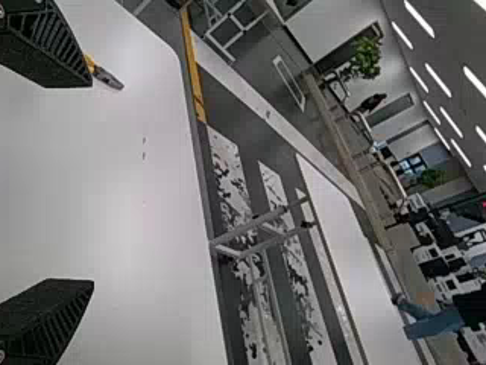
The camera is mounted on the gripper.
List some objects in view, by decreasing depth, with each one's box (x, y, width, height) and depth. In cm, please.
- green potted plant: [418, 169, 29, 20]; 1017.7 cm
- green potted plant: [340, 36, 41, 46]; 759.9 cm
- white table: [298, 155, 123, 210]; 115.8 cm

